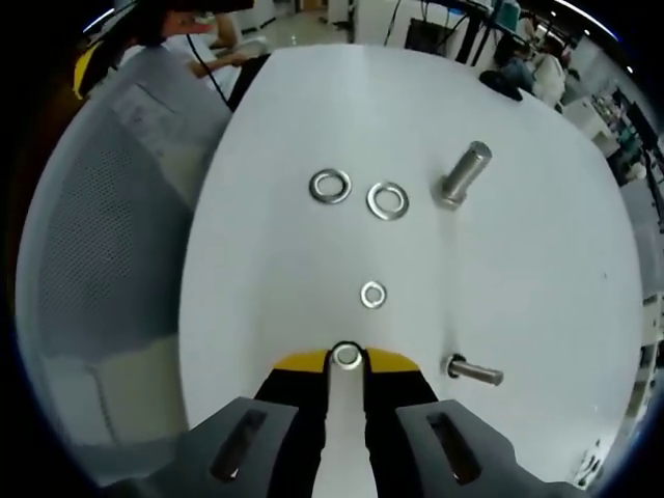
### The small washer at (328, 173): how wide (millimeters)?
About 35 millimeters

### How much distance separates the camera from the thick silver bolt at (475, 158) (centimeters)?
About 11.8 centimeters

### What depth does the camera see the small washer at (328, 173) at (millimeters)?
About 182 millimeters

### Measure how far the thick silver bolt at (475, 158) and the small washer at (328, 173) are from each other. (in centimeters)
About 12.0 centimeters

